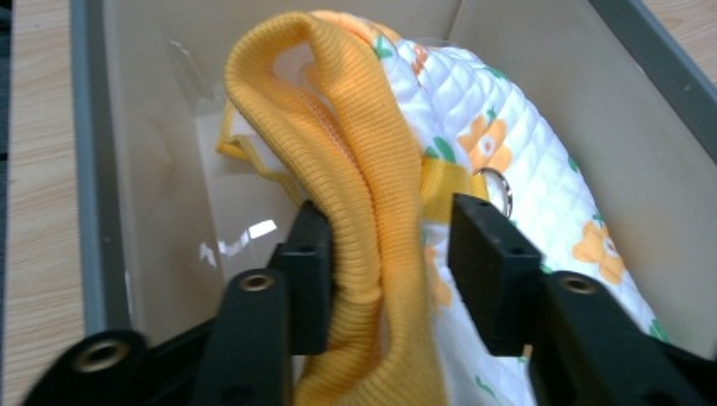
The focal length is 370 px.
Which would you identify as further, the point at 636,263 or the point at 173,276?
the point at 636,263

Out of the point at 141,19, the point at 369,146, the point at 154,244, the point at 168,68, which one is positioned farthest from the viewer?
the point at 168,68

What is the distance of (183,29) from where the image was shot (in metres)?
0.172

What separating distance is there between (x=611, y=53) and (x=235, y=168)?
0.177 meters

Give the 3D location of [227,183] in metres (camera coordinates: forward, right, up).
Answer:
(0.188, -0.067, 0.010)

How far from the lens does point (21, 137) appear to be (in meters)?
0.197

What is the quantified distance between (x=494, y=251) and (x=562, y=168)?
115 mm

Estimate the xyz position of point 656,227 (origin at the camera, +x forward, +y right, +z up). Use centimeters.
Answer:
(14.5, 12.0, -1.0)

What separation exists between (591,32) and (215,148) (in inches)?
7.13

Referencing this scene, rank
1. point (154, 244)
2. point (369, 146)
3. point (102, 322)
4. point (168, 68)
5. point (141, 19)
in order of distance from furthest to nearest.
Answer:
point (168, 68) → point (141, 19) → point (154, 244) → point (369, 146) → point (102, 322)

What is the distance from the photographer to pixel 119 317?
0.273ft

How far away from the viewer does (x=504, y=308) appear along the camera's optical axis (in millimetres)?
75

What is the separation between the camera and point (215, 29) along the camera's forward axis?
0.180 metres

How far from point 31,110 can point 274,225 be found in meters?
0.157

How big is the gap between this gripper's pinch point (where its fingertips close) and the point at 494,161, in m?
0.079

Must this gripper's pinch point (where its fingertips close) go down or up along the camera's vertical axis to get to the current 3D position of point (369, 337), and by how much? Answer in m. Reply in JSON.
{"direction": "down", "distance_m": 0.027}

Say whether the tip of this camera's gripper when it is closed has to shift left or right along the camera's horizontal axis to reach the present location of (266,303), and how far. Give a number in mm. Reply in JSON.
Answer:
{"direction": "left", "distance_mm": 26}

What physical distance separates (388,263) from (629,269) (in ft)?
0.428

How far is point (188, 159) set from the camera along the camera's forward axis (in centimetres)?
17.2

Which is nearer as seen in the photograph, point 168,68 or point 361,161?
point 361,161

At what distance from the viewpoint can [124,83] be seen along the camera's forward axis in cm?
12.5

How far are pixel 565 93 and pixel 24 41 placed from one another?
307mm

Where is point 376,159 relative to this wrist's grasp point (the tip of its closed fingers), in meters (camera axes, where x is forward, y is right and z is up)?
(-0.016, -0.006, 0.018)

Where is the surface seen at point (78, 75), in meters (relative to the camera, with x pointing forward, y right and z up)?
(0.104, -0.080, 0.037)

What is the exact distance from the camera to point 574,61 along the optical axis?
162mm

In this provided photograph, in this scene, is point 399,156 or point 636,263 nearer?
point 399,156

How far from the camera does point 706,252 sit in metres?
0.130
